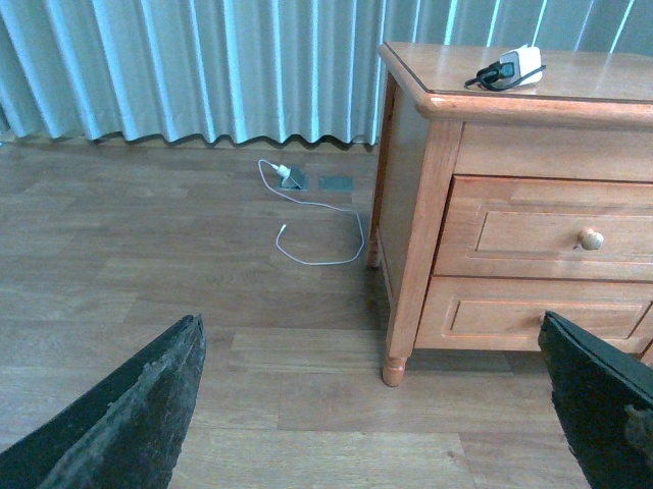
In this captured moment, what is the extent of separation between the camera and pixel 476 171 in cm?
47.4

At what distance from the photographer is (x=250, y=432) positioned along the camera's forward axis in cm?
64.4

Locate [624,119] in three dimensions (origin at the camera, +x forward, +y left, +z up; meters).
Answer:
(0.423, -0.314, 0.138)

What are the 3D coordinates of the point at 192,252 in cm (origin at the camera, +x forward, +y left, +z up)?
(105.5, 34.7, -0.4)

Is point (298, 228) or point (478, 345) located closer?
point (478, 345)

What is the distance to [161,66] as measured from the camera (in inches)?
59.73

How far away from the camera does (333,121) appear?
5.522 feet

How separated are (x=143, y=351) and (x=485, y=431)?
0.70m

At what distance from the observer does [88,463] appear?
0.206ft

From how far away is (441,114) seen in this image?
1.387 ft

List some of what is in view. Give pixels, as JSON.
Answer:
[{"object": "thin white cable", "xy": [327, 207]}]

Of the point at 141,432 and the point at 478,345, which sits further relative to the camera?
the point at 478,345

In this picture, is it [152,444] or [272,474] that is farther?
[272,474]

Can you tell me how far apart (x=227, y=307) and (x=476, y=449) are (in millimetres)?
554

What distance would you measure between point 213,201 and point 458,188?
0.96 meters

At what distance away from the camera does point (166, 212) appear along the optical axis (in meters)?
1.22

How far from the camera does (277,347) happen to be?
0.80m

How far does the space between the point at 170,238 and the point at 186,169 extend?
47.7 centimetres
